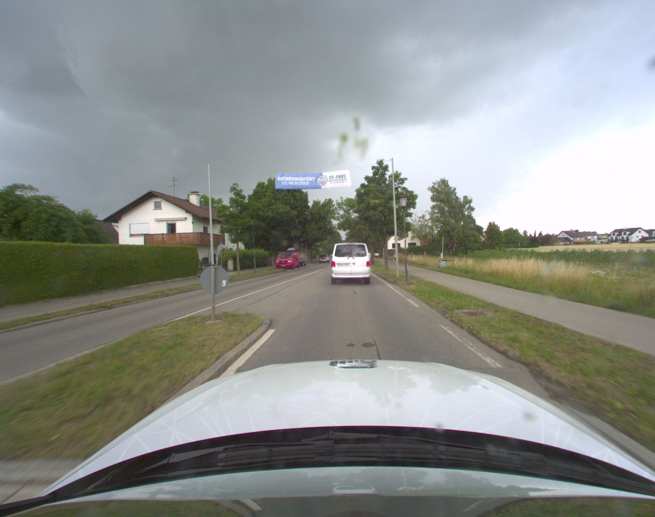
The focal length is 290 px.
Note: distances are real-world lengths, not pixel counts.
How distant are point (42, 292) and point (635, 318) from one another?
1783 centimetres

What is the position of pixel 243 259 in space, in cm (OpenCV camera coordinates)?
(-853, 10, 3081)

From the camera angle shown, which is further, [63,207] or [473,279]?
[63,207]

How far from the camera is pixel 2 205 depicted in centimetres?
1594

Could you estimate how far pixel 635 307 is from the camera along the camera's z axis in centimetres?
672

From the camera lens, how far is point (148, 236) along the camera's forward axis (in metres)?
30.8

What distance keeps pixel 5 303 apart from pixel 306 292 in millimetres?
9635

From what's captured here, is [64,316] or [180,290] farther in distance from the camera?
[180,290]

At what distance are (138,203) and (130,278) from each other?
66.4 ft

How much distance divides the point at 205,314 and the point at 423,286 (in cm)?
824

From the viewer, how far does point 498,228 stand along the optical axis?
60.7 meters

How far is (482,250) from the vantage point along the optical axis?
52.8m

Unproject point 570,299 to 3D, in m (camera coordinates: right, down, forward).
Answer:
(7.55, 1.26, 8.42)

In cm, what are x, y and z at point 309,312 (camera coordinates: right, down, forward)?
(-43, 134, 733)

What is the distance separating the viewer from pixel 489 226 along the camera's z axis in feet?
202

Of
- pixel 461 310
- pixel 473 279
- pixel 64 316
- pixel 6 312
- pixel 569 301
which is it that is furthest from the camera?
pixel 473 279

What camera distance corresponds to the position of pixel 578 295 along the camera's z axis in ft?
27.5

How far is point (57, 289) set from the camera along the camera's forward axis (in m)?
11.7

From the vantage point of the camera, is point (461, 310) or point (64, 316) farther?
point (64, 316)

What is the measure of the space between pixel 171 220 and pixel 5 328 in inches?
1036

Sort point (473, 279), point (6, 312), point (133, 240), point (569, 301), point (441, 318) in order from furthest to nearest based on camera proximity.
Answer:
point (133, 240) → point (473, 279) → point (6, 312) → point (569, 301) → point (441, 318)

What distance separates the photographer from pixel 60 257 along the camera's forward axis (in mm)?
11513

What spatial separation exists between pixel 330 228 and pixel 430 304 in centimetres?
3968
